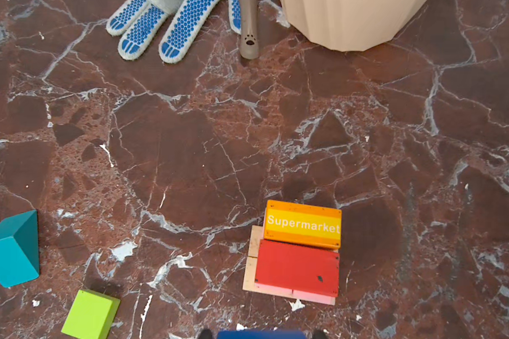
Prompt: Please estimate the real-world length of the orange block at pixel (303, 224), taking its longest visible dimension.
Response: About 2.3 in.

Prompt: Width of the orange block at pixel (303, 224) please.
Response: About 1.1 in.

Prompt: Which is nearer in depth, the orange block at pixel (303, 224) or the tabletop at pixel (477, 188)?
Response: The orange block.

Prompt: At what distance from the camera does the red block at pixel (301, 275) appear?
Response: About 8.0 in.

